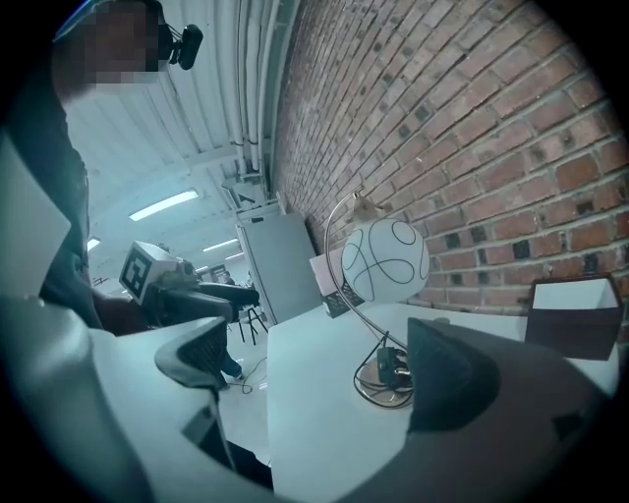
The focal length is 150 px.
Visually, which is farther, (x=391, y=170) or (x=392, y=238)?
(x=391, y=170)

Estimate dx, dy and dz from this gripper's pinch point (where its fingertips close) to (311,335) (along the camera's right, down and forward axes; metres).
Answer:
(-0.007, 0.332, 0.515)

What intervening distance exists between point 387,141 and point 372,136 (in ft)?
0.237

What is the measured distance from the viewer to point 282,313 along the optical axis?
1.071m

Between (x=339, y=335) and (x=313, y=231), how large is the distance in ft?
3.041

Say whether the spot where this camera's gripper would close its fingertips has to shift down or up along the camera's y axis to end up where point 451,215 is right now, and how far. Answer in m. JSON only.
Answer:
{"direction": "up", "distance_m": 0.148}

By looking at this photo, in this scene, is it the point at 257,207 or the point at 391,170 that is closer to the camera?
the point at 391,170

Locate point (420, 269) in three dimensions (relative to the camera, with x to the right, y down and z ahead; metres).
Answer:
(0.128, 0.023, 0.158)

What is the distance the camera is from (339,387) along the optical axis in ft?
0.939

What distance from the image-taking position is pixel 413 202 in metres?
0.409

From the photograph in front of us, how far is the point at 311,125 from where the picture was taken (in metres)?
0.742

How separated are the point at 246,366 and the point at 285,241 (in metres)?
1.765

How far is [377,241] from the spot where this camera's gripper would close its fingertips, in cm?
12.6

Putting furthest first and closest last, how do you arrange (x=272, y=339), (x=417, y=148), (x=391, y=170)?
(x=272, y=339), (x=391, y=170), (x=417, y=148)

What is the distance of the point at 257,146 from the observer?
142.0 centimetres

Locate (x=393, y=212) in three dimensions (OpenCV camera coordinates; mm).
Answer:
(290, -139, 497)

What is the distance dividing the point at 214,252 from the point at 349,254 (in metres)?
3.978

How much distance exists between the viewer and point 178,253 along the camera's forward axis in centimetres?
289.8

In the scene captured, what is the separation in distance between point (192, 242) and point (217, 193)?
1.542 m

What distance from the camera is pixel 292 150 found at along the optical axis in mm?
1115

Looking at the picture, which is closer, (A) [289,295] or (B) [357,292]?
(B) [357,292]

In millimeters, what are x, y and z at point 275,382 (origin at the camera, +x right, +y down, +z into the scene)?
(-120, 412, 366)

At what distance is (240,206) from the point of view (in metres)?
2.763

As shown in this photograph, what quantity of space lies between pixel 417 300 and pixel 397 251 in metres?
0.495

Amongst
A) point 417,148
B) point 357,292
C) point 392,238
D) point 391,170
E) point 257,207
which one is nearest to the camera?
point 392,238

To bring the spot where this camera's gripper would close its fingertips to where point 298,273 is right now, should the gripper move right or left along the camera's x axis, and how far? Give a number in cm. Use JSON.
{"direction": "left", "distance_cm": 11.8}

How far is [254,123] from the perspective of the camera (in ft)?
3.638
